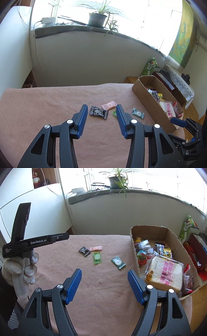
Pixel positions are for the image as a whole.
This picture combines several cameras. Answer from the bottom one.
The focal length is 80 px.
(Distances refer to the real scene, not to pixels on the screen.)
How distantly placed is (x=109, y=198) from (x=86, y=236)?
41.4cm

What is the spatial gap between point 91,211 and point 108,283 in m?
0.655

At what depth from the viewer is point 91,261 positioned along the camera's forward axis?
10.44 inches

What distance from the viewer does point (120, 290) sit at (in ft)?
0.595

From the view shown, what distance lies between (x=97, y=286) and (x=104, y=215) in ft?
2.030

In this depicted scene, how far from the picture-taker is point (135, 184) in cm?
87.6

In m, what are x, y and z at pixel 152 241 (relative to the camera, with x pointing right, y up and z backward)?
(0.196, 0.042, -0.284)

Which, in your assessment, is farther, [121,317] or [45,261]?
[45,261]

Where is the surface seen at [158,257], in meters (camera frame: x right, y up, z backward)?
(0.134, -0.015, -0.167)

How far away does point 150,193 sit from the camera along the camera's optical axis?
16.65 inches

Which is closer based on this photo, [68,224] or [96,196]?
[96,196]

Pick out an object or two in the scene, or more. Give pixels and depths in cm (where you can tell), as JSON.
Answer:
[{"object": "pink cloth", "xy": [103, 298], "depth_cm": 17.3}, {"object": "cardboard box", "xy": [135, 250]}, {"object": "green package", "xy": [186, 229]}]

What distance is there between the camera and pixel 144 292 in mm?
66

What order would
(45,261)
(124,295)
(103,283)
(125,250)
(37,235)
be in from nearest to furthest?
(124,295)
(103,283)
(125,250)
(45,261)
(37,235)

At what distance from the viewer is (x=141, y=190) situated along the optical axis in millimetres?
432

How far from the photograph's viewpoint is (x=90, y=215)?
69.2 centimetres

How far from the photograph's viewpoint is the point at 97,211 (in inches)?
25.64

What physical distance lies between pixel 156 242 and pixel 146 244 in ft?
0.217
